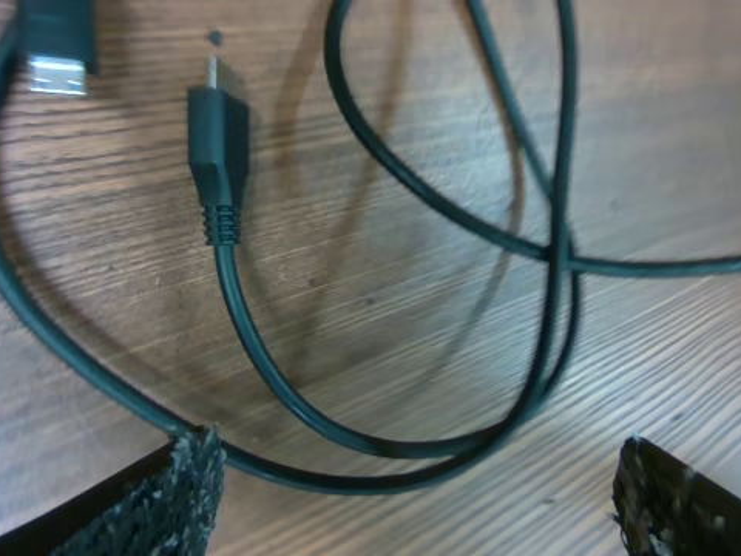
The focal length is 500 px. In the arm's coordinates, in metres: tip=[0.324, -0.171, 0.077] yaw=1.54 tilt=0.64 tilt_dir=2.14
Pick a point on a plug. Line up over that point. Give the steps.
Plug: at (218, 115)
Spot straight below the gripper: (285, 350)
Offset right in the image: about -0.022 m
Offset up in the image: about 0.072 m
Image right, in the arm's axes = (cos(yaw), sin(yaw)) = (cos(1.54), sin(1.54)) = (0.031, 1.000)
Image up, in the arm's axes = (-sin(yaw), cos(yaw)) = (-1.000, 0.031)
Move = offset right * image right + offset up * image up = -0.022 * (0.031, 1.000) + 0.072 * (-1.000, 0.031) = (-0.073, -0.020) m
Goal = tip + move = (0.324, -0.171) + (-0.073, -0.020) = (0.251, -0.191) m
Distance to move = sqrt((-0.073)^2 + (-0.020)^2) = 0.076 m
Lined up before moving (within 0.02 m)? 0.076 >= 0.02, so no
